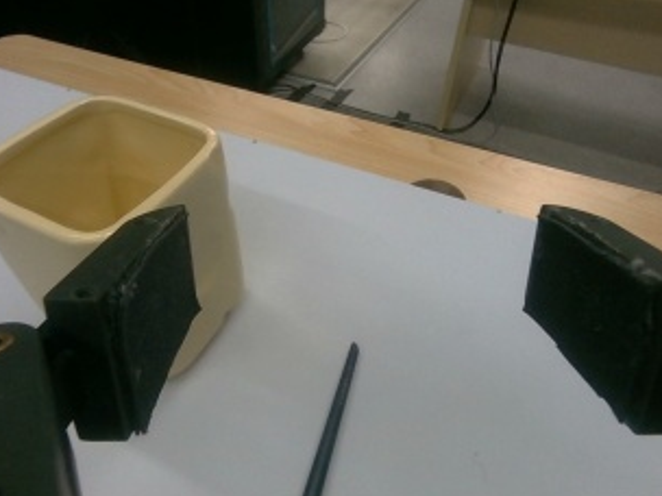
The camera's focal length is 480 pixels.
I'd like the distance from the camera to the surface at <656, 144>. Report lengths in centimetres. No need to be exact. 166 cm.
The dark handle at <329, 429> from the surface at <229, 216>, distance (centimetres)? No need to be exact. 11 cm or so.
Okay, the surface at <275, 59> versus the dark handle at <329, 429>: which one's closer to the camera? Pretty sure it's the dark handle at <329, 429>.
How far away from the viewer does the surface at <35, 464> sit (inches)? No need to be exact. 2 in, roughly.
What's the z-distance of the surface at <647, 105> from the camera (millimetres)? Depth: 1838 mm.
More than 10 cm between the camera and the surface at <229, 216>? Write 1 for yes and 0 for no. 1
